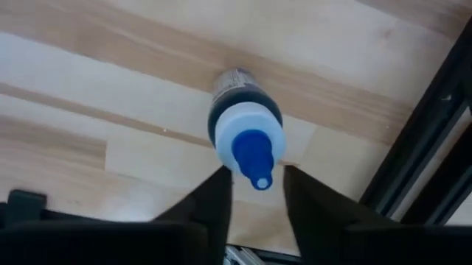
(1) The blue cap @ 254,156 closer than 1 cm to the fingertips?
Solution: Nope.
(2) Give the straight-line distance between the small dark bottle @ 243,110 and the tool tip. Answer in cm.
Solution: 3.1 cm.
